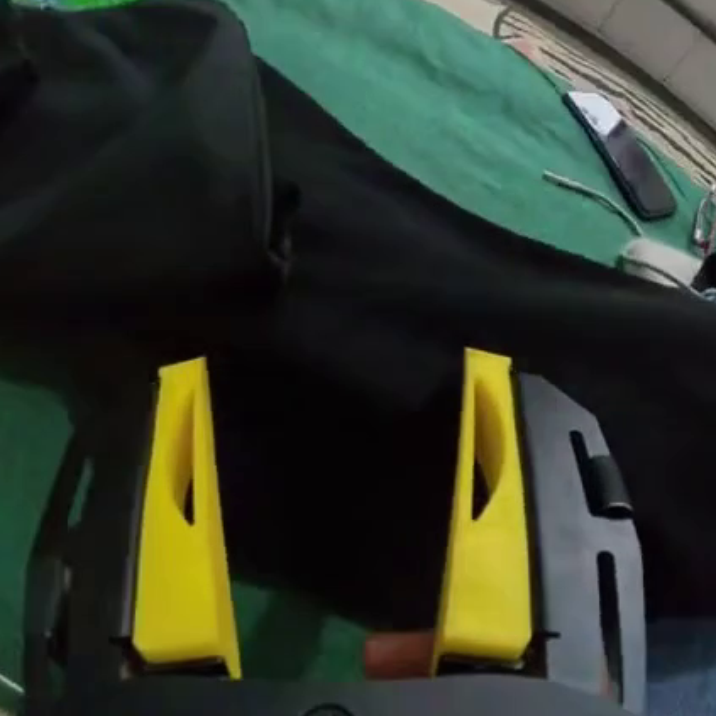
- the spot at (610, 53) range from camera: 39.8 in.
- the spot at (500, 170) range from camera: 15.4 in.
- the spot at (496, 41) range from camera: 20.0 in.
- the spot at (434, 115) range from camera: 15.6 in.
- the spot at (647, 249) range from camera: 14.2 in.
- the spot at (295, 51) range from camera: 15.1 in.
